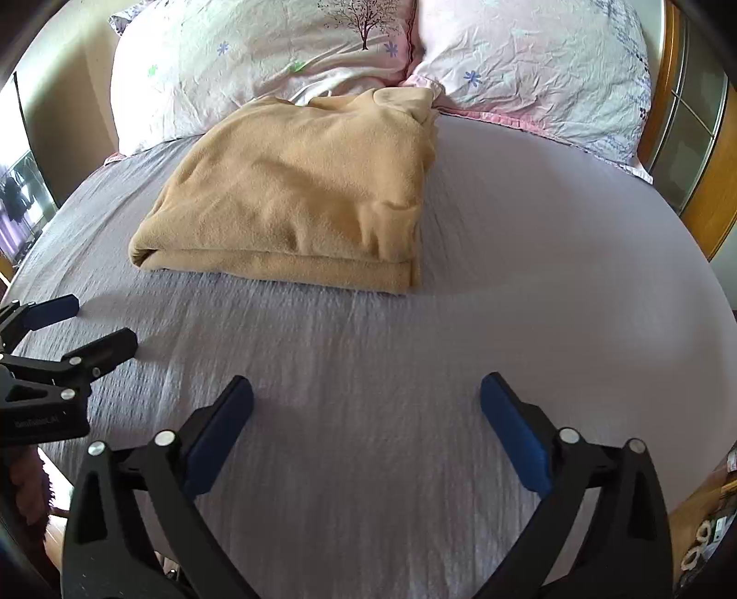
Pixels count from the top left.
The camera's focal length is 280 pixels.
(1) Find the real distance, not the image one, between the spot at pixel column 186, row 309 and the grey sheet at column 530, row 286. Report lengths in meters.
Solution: 0.221 m.
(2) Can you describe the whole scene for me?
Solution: A folded tan blanket lies on a bed covered with a grey sheet, in front of white pillows with pink edging and printed designs. Two black gripper fingers with blue pads reach in from the bottom, and another black gripper is visible at the left. Wood-framed panels stand near the bed on the right.
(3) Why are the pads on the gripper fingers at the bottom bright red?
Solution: They aren't red; they're blue.
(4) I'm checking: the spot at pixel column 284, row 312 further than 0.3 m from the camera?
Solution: No.
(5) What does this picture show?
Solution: A wide-angle view of a bed with a grey sheet, a folded tan blanket and pale patterned pillows, with black and blue gripper parts in the foreground.
